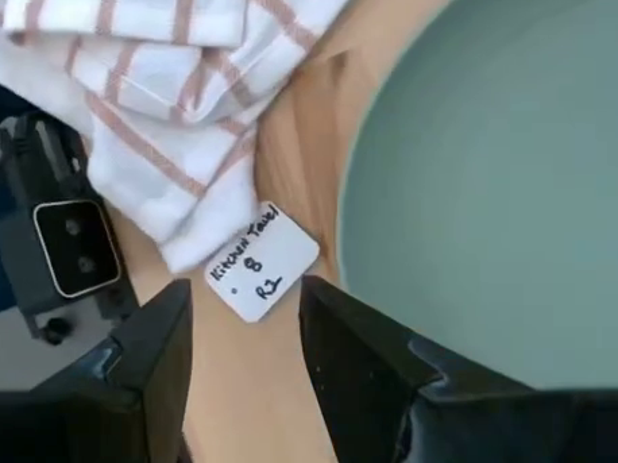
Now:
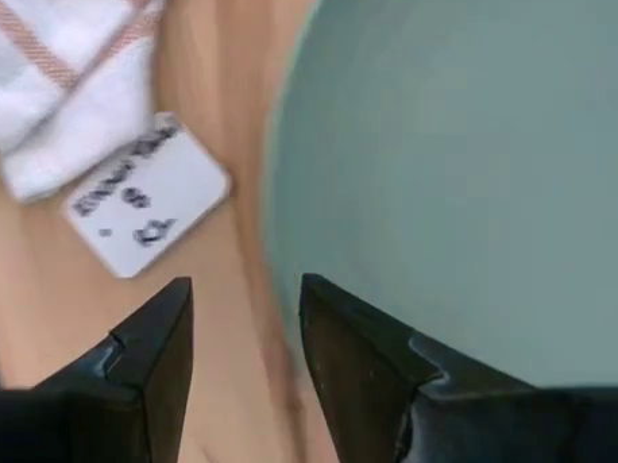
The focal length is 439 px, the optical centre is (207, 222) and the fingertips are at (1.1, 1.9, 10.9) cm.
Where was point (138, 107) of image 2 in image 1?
[247, 201]
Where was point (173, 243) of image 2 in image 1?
[284, 295]
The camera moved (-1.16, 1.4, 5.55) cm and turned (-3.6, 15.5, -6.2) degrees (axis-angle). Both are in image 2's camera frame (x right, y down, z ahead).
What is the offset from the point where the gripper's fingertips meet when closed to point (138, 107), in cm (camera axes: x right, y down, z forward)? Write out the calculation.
Match in image 1: (247, 201)
Lens distortion: small
Corrected for the turn = (247, 201) rotated by (3.6, -15.5, 6.2) degrees = (131, 171)
Shift in y = 171 − 107 = 64 px
Pixels from centre = 171 − 222 = -51 px
Depth = (focal length × move down − pixels from centre × move ahead) / shift = (439 × 1.4 − (-51) × 5.55) / 64 = (614.6 − (-283.05)) / 64 = 897.65 / 64 = 14.0 cm
Right of the camera = (x − centre x) × depth / focal length = (138 − 207) × 14.0 / 439 = -2.2 cm
Down from the camera = (y − centre y) × depth / focal length = (107 − 222) × 14.0 / 439 = -3.7 cm
From the fingertips = (right, down, depth) − fingertips = (-2.2, -3.7, 14.0) − (1.1, 1.9, 10.9) = (-3.3, -5.6, 3.1) cm
Would the fingertips close on that exact spot? no
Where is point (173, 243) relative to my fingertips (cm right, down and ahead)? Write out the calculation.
Match in image 1: (284, 295)
Lens distortion: small
Corrected for the turn = (284, 295) rotated by (3.6, -15.5, 6.2) degrees = (158, 268)
Shift in y = 268 − 243 = 25 px
Pixels from centre = 268 − 222 = 46 px
Depth = (focal length × move down − pixels from centre × move ahead) / shift = (439 × 1.4 − 46 × 5.55) / 25 = (614.6 − 255.3) / 25 = 359.3 / 25 = 14.4 cm
Right of the camera = (x − centre x) × depth / focal length = (173 − 207) × 14.4 / 439 = -1.1 cm
Down from the camera = (y − centre y) × depth / focal length = (243 − 222) × 14.4 / 439 = 0.7 cm
From the fingertips = (right, down, depth) − fingertips = (-1.1, 0.7, 14.4) − (1.1, 1.9, 10.9) = (-2.2, -1.2, 3.5) cm
Would the fingertips close on that exact spot? no
